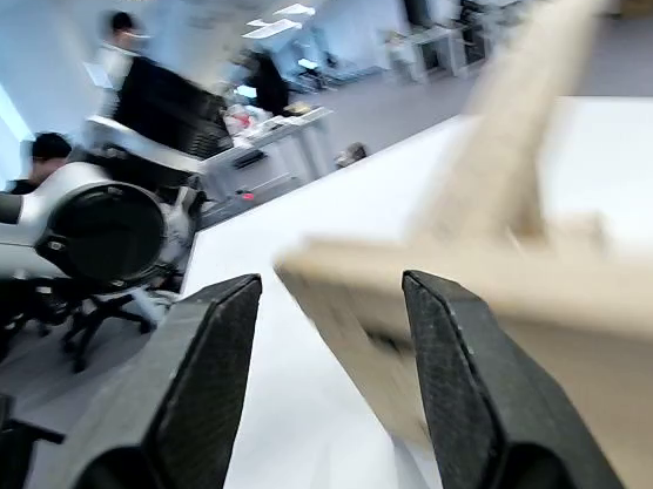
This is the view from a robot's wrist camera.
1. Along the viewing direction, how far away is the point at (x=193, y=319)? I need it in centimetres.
approximately 6.8 cm
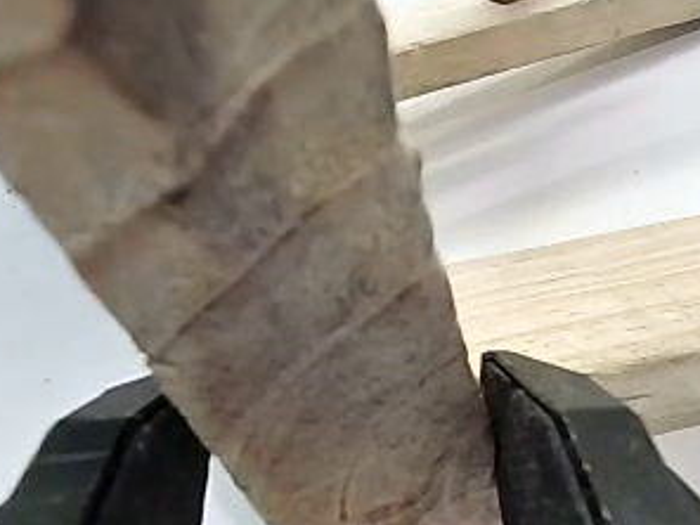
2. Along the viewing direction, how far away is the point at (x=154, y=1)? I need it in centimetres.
approximately 5.7 cm
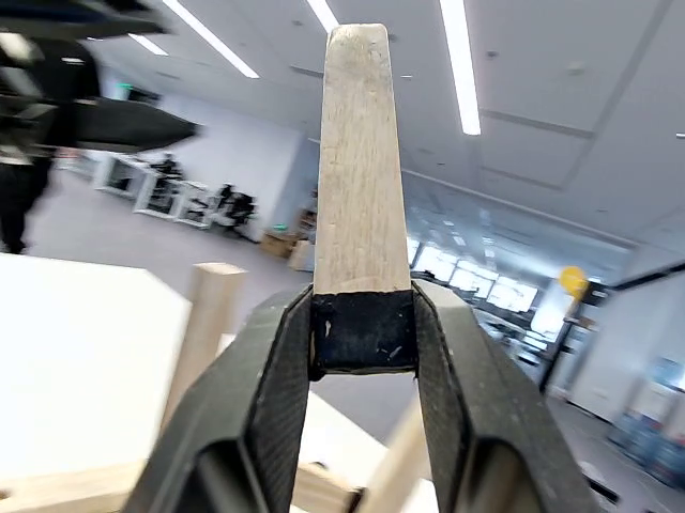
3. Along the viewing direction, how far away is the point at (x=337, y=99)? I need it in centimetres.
approximately 12.3 cm
